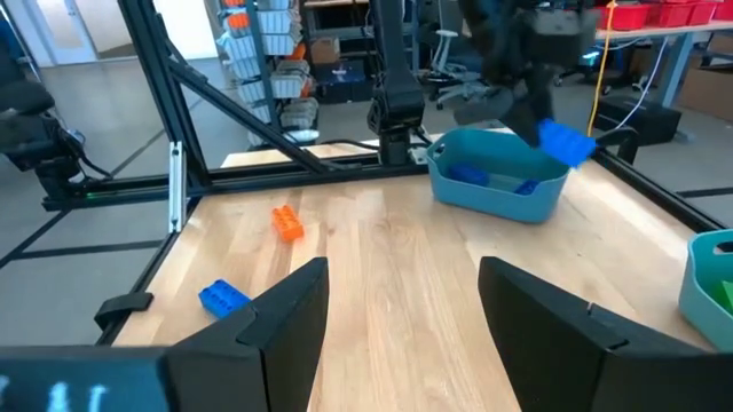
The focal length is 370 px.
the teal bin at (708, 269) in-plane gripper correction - Right 33 centimeters, down 13 centimeters
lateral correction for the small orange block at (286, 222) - Left
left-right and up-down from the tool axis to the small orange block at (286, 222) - Left 13 centimeters, down 15 centimeters
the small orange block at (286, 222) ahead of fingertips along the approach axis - 40 centimeters
